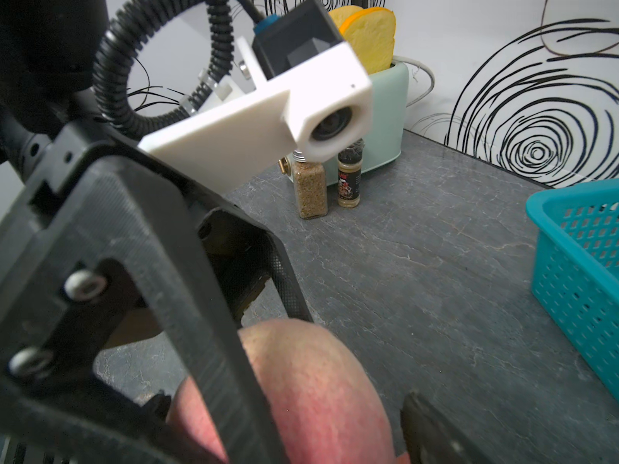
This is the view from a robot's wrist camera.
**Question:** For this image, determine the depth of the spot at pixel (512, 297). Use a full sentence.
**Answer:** The spot at pixel (512, 297) sits 12.7 inches from the camera.

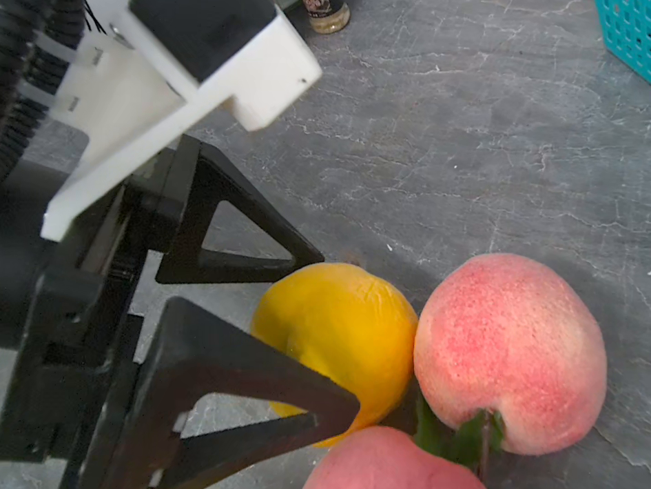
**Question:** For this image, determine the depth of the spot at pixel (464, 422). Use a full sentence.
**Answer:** The spot at pixel (464, 422) sits 7.1 inches from the camera.

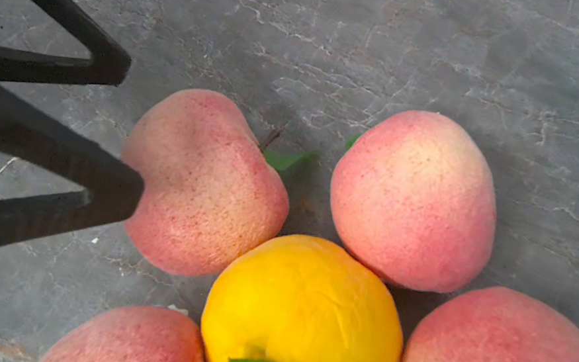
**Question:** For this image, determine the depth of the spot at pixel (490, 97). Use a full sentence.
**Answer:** The spot at pixel (490, 97) sits 9.9 inches from the camera.

